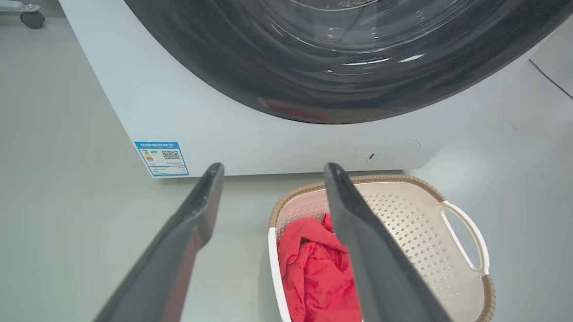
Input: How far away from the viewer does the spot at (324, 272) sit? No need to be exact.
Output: 354mm
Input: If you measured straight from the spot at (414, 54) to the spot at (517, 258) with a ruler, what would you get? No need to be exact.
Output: 539mm
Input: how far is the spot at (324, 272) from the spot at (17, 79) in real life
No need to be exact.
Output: 898mm
